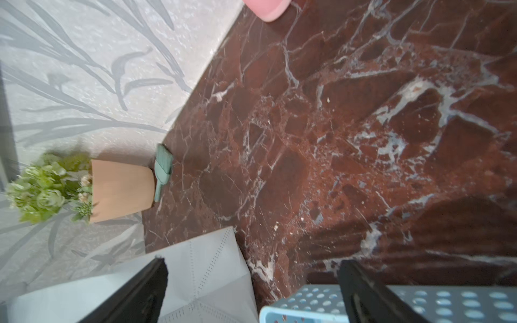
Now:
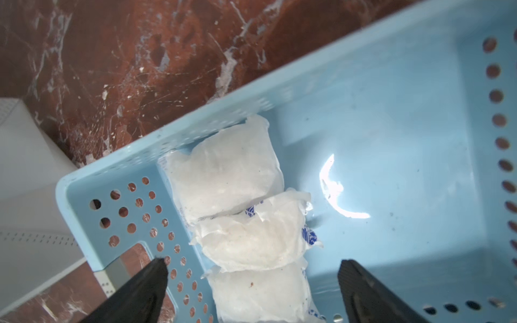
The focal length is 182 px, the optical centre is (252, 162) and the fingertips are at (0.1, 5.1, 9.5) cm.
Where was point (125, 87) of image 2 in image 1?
[289, 227]
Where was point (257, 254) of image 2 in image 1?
out of view
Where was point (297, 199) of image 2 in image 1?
out of view
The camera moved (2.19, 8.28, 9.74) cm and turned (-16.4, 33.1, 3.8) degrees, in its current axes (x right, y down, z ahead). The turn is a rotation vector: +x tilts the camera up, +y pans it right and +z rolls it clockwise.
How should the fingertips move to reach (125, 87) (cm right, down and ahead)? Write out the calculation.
Match in image 1: (289, 227)
Lens distortion: small, but non-square pixels can throw off triangulation
Depth ≈ 18.6 cm
Right of the camera ≈ -13.0 cm
Down from the camera ≈ -7.2 cm
Offset = (right, down, depth) - fingertips = (-13.0, -7.2, 18.6) - (0.1, 5.1, 9.5) = (-13.1, -12.3, 9.1) cm
Between the fingers? no
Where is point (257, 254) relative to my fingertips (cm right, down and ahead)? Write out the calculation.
Match in image 1: out of view, so can't triangulate
Depth ≈ 14.0 cm
Right of the camera ≈ 0.4 cm
Down from the camera ≈ 6.6 cm
Offset = (right, down, depth) - fingertips = (0.4, 6.6, 14.0) - (0.1, 5.1, 9.5) = (0.3, 1.5, 4.5) cm
Between the fingers? no
